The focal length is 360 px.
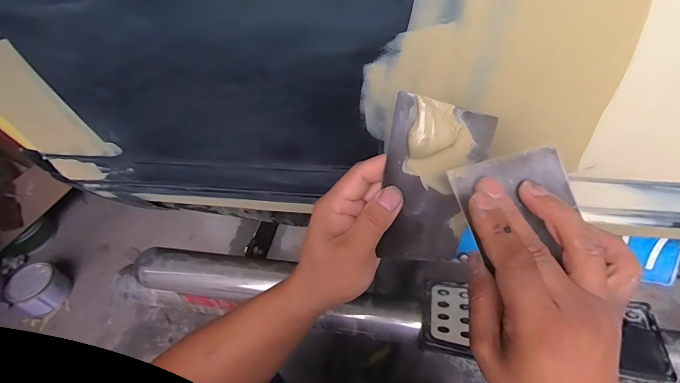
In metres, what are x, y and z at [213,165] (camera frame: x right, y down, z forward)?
(-0.151, -0.031, 0.428)

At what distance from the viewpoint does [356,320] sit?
0.593m

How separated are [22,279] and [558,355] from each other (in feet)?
4.426

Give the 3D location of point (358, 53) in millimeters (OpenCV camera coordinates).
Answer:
(15, -111, 289)

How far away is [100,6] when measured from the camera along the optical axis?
11.92 inches

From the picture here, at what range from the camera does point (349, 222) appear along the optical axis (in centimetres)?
25.9

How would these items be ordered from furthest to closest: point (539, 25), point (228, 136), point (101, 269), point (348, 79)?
point (101, 269) > point (228, 136) > point (348, 79) > point (539, 25)

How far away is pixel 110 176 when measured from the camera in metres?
0.485

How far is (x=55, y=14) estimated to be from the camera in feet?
1.007

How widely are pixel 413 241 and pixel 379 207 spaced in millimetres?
53

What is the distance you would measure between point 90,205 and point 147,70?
124.1 cm

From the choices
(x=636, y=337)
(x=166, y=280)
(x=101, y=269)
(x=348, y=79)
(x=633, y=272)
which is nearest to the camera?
(x=633, y=272)

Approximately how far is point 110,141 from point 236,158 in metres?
0.155

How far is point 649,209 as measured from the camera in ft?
1.214

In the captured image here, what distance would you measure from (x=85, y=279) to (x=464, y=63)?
1305mm

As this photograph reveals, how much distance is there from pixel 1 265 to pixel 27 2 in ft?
3.918

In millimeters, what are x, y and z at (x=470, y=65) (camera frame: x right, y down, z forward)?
(102, -99, 280)

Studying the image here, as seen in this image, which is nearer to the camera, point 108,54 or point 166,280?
point 108,54

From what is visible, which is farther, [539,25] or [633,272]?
[539,25]

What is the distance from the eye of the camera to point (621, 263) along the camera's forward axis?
0.215 m

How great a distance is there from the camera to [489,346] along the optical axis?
8.39 inches

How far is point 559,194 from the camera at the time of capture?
23.6 cm

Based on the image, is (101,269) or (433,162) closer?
(433,162)
